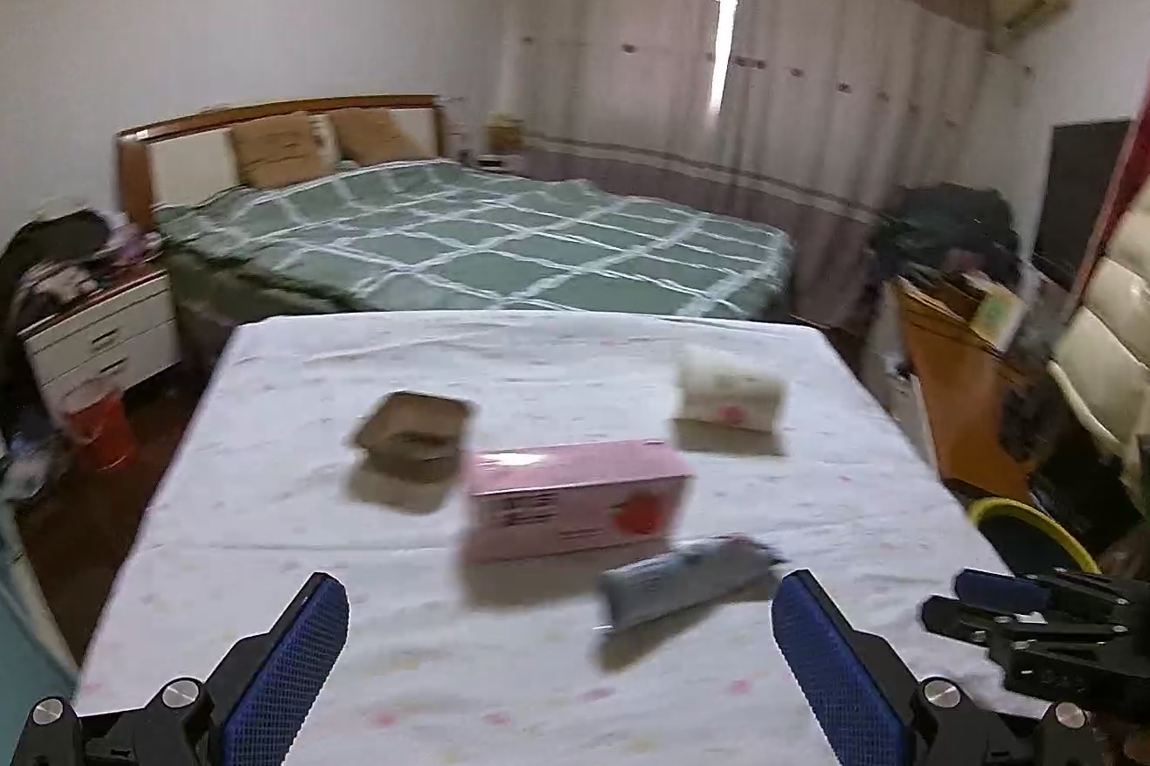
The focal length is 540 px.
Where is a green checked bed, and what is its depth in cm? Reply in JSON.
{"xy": [472, 244], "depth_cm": 147.0}
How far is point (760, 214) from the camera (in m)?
2.747
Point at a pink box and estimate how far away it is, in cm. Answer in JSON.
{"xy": [577, 502], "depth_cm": 28.3}
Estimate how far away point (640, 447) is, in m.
0.311
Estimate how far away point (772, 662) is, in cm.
24.8
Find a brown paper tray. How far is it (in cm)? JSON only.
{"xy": [415, 432], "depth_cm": 37.2}
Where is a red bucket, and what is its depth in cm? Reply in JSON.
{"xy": [100, 424], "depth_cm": 122.8}
